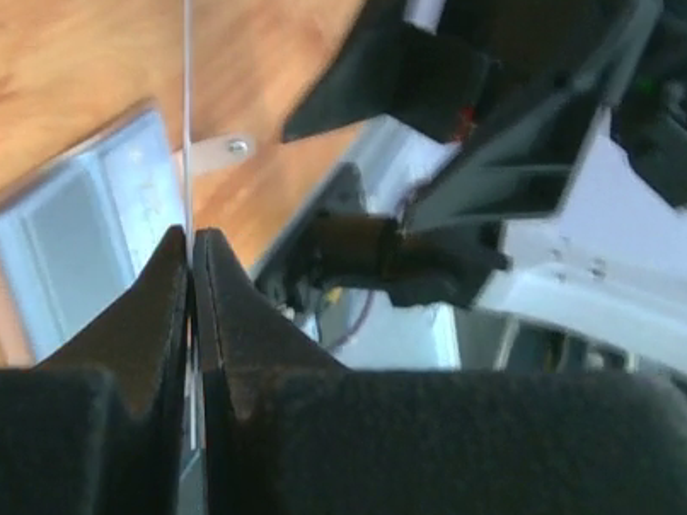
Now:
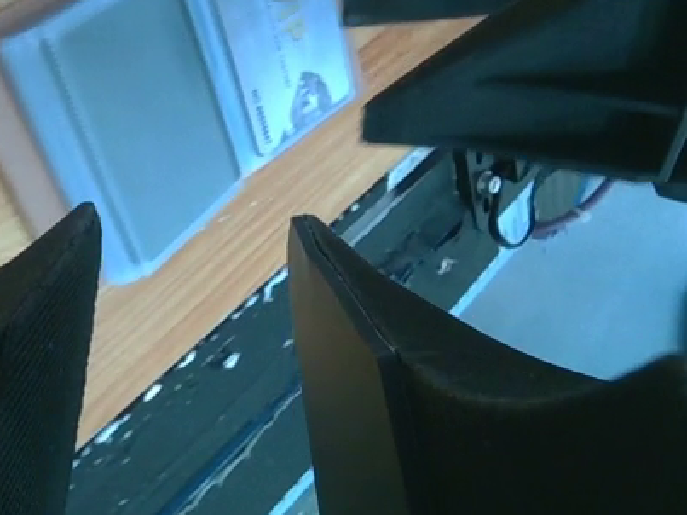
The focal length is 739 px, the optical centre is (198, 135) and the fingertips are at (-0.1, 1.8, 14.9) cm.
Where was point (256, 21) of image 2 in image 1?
[133, 202]
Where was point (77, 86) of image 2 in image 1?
[41, 250]
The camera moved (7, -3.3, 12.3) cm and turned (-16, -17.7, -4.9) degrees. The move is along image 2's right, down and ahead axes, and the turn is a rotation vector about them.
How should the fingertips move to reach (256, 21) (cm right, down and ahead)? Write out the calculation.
Match in image 1: (133, 202)
Lens distortion: small
With the camera's turn undone = (133, 202) rotated by (16, 17.7, 4.9) degrees = (370, -4)
Parallax in x = 370 - 256 = 114 px
Pixels from centre = 370 - 198 = 172 px
Depth = (focal length · move right - pixels from centre · move ahead) / parallax = (739 · 7 - 172 · 12.3) / 114 = (5173 - 2115.6) / 114 = 3057.4 / 114 = 26.8 cm
Right of the camera = (x - centre x) · depth / focal length = (256 - 198) · 26.8 / 739 = 2.1 cm
Down from the camera = (y - centre y) · depth / focal length = (21 - 135) · 26.8 / 739 = -4.1 cm
Offset = (right, down, depth) - fingertips = (2.1, -4.1, 26.8) - (-0.1, 1.8, 14.9) = (2.2, -5.9, 11.9) cm
Between the fingers? no
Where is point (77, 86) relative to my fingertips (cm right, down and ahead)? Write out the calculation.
Match in image 1: (41, 250)
Lens distortion: small
With the camera's turn undone = (41, 250) rotated by (16, 17.7, 4.9) degrees = (273, 37)
Parallax in x = 273 - 77 = 196 px
Pixels from centre = 273 - 198 = 75 px
Depth = (focal length · move right - pixels from centre · move ahead) / parallax = (739 · 7 - 75 · 12.3) / 196 = (5173 - 922.5) / 196 = 4250.5 / 196 = 21.7 cm
Right of the camera = (x - centre x) · depth / focal length = (77 - 198) · 21.7 / 739 = -3.6 cm
Down from the camera = (y - centre y) · depth / focal length = (86 - 135) · 21.7 / 739 = -1.4 cm
Offset = (right, down, depth) - fingertips = (-3.6, -1.4, 21.7) - (-0.1, 1.8, 14.9) = (-3.5, -3.2, 6.8) cm
Between the fingers? no
